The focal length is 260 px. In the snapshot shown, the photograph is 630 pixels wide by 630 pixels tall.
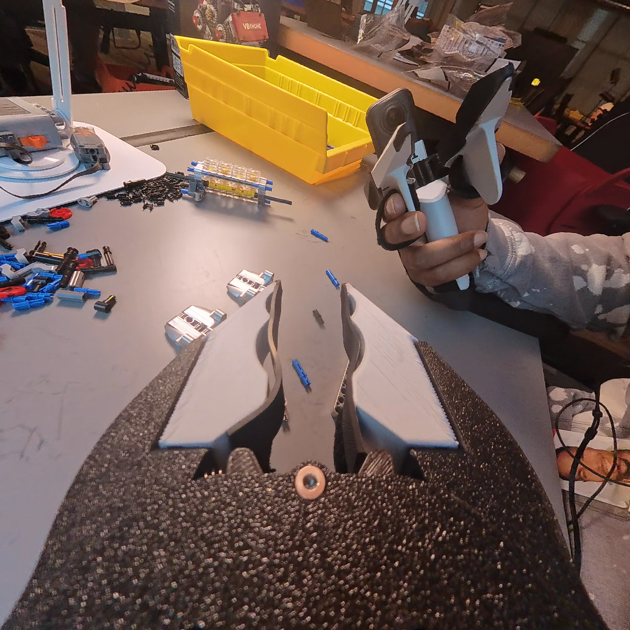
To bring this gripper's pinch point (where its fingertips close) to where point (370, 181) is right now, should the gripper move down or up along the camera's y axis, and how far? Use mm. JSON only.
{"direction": "up", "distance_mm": 90}

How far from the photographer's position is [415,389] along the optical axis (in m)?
0.077

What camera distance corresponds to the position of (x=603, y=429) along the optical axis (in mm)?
226

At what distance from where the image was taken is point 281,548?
0.143ft

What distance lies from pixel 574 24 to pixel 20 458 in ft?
23.113

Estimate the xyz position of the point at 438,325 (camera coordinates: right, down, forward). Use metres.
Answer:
(0.137, 0.012, 0.293)

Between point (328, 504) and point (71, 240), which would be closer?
point (328, 504)

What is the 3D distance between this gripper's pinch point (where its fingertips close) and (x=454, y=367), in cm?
18.6

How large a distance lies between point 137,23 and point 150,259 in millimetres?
2024

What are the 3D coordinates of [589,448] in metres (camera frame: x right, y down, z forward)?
(0.220, 0.107, 0.212)

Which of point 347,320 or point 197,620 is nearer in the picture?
point 197,620

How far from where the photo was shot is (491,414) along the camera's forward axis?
70 mm

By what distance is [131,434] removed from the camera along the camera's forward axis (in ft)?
0.210

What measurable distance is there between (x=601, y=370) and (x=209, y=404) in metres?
0.513

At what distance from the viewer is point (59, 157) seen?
28.7 cm

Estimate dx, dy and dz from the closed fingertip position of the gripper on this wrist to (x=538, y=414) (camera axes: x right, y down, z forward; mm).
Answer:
(210, 108, 95)

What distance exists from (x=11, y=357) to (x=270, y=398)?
7.93 inches

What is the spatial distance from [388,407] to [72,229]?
318mm

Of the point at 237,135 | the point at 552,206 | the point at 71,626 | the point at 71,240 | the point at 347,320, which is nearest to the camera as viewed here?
the point at 71,626

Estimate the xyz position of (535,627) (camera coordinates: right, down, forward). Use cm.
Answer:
(3.1, 4.4, 3.7)

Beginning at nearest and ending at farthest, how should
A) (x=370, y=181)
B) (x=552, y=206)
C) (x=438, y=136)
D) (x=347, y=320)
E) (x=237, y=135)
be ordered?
(x=347, y=320), (x=370, y=181), (x=237, y=135), (x=438, y=136), (x=552, y=206)

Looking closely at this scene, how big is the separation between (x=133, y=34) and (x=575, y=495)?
2470 mm

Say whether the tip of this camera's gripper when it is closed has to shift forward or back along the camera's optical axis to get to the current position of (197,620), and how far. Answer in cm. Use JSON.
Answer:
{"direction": "back", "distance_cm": 11.6}

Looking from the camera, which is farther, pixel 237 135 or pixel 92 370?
pixel 237 135

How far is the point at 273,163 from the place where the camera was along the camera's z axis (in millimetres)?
445

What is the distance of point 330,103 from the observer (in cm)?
51.5

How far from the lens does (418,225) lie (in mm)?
175
